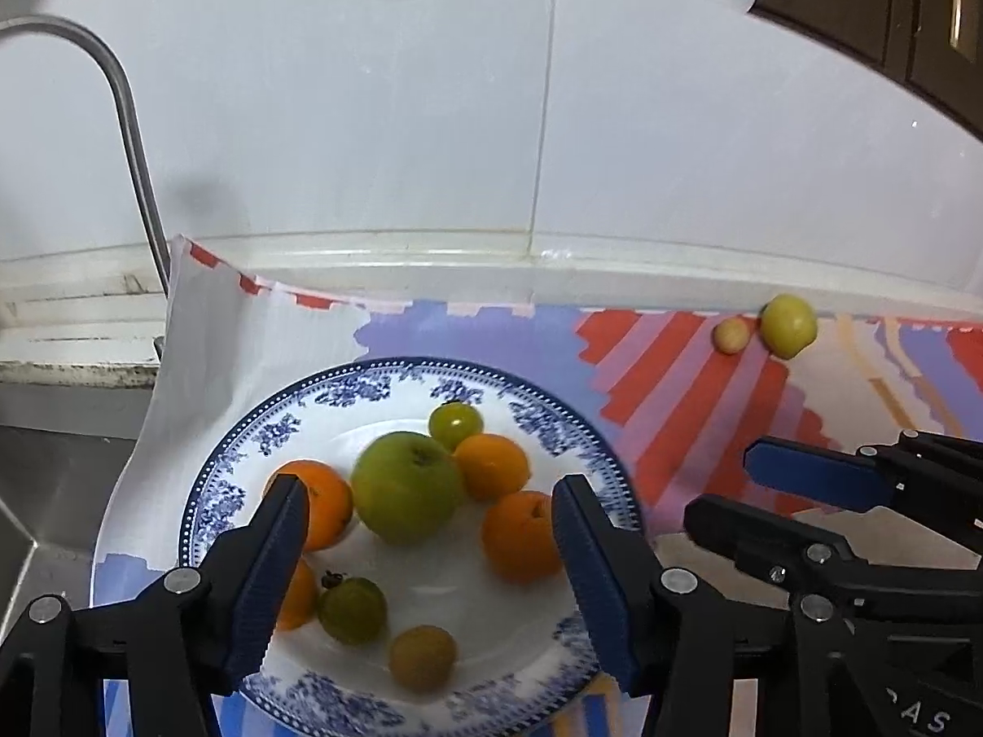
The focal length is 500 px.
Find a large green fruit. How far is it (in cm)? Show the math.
Location: (405, 480)
Edge pixels: (366, 525), (444, 448)
Apparent size = sqrt((444 - 366)^2 + (525 - 448)^2) = 110 px
Actual size: about 4.7 cm
Distance = focal length * actual size / apparent size = 500 * 4.7 / 110 = 21.4 cm
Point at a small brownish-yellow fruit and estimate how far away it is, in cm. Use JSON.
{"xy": [731, 334], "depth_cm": 32.4}
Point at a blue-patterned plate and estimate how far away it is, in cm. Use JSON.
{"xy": [524, 642], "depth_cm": 17.8}
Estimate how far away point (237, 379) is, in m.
0.30
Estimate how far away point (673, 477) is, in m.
0.25
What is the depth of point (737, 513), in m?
0.12
